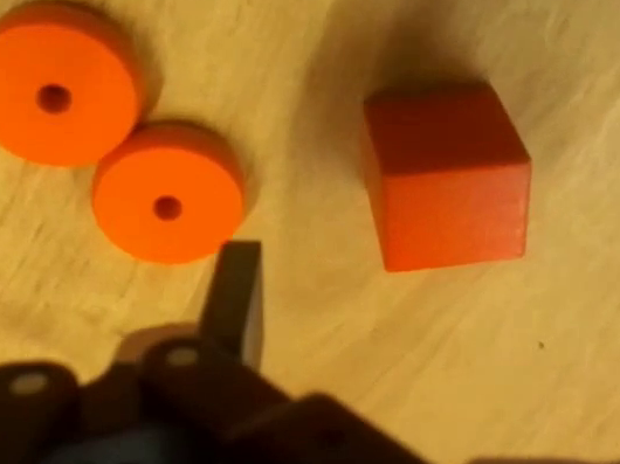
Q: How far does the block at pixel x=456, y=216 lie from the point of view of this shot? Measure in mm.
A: 183mm
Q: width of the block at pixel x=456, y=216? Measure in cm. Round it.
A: 3cm
